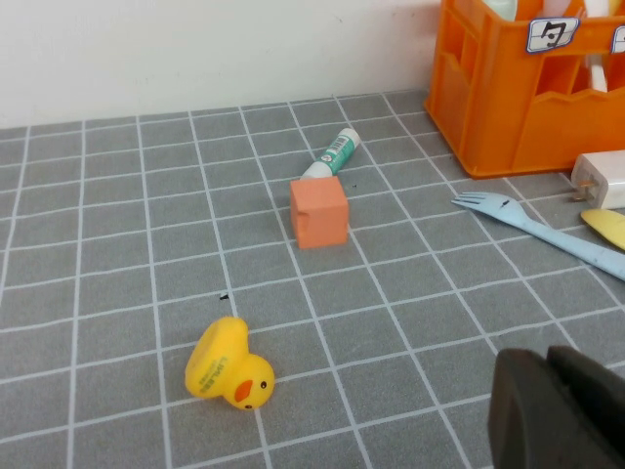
Any idea how far the blue fork at (546, 233) is from the point at (46, 125)?
Answer: 0.464 meters
If I'm looking through this camera, how far away is the blue fork at (546, 233)?
Answer: 0.439 meters
In terms of distance from the camera, by what margin does the point at (455, 106) exceed the point at (480, 329)?
Answer: 0.142 meters
How much distance separates the camera from the point at (263, 177)?
Answer: 0.508 meters
Find the depth of the point at (160, 255).
Answer: 0.431 meters
Verify: the point at (46, 125) has smaller depth from the camera than the point at (91, 220). (yes/no)
Answer: no
how far away is the point at (311, 350) from the camera in this shot
Answer: 0.363 meters
Checking: how far is the point at (263, 177) from the point at (455, 106)?
Answer: 0.179 meters
